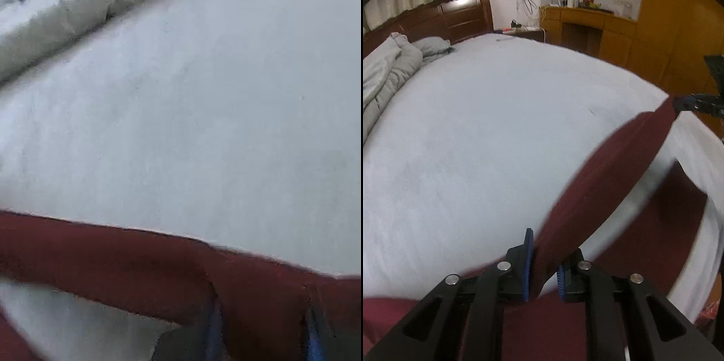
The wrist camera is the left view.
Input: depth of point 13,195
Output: 0.579m
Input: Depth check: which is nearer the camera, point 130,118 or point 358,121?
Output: point 358,121
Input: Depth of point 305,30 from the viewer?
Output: 0.544m
